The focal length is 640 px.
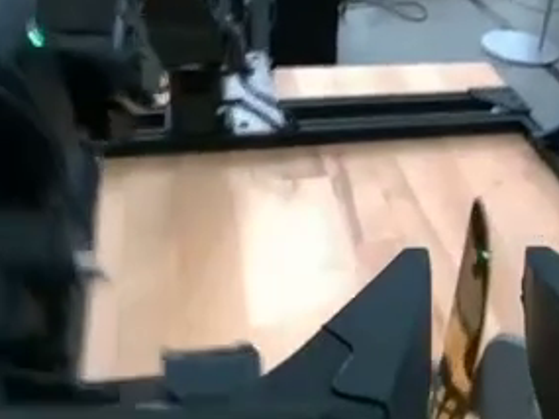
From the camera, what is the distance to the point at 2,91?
0.22 metres

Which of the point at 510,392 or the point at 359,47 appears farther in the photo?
the point at 359,47

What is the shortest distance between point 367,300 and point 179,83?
0.59 metres

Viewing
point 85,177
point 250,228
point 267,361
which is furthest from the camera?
point 250,228

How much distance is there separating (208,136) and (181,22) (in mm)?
133

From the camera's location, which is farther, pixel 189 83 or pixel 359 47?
pixel 359 47

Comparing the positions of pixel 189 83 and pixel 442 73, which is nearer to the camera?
pixel 189 83

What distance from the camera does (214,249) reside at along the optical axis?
56.8 centimetres

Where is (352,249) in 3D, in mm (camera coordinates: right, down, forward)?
(65, 35, 562)

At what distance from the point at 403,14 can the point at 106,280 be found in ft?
9.28

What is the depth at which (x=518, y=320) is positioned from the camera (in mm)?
488

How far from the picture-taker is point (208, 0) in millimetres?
569

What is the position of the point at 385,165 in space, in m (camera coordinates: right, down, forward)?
(0.112, -0.046, 0.663)

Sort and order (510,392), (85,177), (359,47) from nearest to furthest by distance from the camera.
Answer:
1. (510,392)
2. (85,177)
3. (359,47)

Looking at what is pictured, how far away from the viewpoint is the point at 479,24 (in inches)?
117.11

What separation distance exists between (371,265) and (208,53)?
24.5cm

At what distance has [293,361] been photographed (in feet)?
0.23

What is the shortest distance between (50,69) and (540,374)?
0.21 m

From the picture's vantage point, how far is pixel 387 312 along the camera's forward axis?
0.259 ft

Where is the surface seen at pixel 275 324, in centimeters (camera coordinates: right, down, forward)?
(0.0, 8.6, 49.8)

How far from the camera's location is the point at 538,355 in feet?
0.30

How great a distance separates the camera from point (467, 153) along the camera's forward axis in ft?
2.22

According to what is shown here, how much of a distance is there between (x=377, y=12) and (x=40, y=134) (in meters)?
3.06
